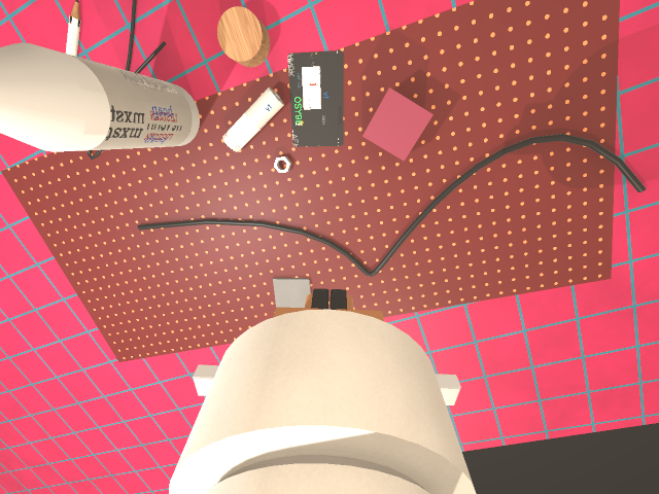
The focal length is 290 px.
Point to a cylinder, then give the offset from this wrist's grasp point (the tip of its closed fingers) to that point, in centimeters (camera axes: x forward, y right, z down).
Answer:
(243, 37), offset (11.4, -7.7, -21.7)

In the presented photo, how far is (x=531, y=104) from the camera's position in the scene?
27.8 cm

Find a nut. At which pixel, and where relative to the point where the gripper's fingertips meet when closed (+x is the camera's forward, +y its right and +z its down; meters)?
(278,167), offset (0.169, -0.055, -0.115)

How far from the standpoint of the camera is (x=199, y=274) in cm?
38.5

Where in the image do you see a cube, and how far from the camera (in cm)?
(396,125), 25.7 cm

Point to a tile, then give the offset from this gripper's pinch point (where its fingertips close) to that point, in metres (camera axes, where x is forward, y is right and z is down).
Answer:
[291,291], offset (0.224, -0.048, 0.029)

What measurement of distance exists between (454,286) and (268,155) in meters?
0.264

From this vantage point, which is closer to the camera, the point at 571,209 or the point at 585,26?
the point at 585,26

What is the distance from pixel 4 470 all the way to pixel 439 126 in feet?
3.338

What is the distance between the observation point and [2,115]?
16.0cm

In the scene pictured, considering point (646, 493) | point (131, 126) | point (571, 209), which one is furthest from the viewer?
point (646, 493)

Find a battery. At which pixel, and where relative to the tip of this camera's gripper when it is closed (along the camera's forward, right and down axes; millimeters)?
(253, 119), offset (141, -75, -154)

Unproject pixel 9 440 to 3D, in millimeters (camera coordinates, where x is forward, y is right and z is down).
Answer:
(564, -614, 373)

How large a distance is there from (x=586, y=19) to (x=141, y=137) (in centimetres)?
39.2

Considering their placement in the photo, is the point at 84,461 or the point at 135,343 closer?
the point at 135,343

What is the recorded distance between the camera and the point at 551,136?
0.920ft

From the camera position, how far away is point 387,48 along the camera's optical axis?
275mm

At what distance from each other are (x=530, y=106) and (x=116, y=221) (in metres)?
0.480

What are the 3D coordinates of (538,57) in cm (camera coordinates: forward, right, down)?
(26.5, 18.8, -17.1)

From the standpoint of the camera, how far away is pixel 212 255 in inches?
14.68

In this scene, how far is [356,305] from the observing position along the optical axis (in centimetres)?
37.5

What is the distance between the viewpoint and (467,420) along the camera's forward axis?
1.380 ft

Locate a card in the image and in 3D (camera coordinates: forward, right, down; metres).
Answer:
[316,98], at (0.296, -0.013, -0.150)
